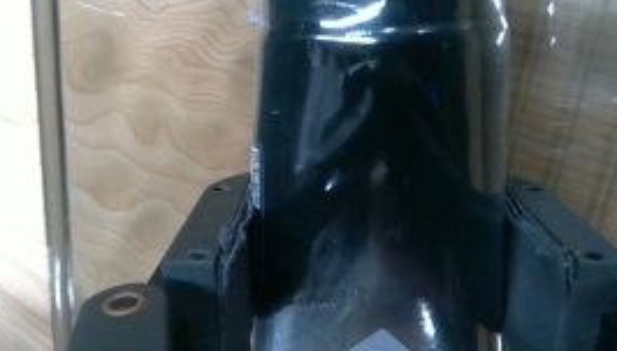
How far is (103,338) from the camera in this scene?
6.1 centimetres

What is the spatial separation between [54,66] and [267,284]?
15.4 cm

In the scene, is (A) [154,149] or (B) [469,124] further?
(A) [154,149]

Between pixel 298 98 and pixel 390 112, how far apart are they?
0.046 ft

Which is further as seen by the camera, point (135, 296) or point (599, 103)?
point (599, 103)

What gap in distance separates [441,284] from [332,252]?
0.018 metres

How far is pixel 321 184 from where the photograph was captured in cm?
7.8

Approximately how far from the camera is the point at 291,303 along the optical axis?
0.268ft

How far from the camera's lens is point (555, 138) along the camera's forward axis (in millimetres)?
107

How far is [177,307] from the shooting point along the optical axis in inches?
2.83

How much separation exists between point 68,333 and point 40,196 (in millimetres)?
66

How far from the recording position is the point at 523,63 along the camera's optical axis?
10.7cm

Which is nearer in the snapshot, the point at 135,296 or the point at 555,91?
the point at 135,296

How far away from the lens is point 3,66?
212 mm

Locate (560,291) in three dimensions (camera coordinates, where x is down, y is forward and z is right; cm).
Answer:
(1.7, 7.1, 3.6)

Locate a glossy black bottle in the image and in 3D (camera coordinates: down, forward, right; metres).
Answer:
(376, 138), at (-0.005, 0.075, 0.010)

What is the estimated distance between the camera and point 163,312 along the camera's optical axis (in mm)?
66

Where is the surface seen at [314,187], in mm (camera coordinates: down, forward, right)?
(2, 78, 1)
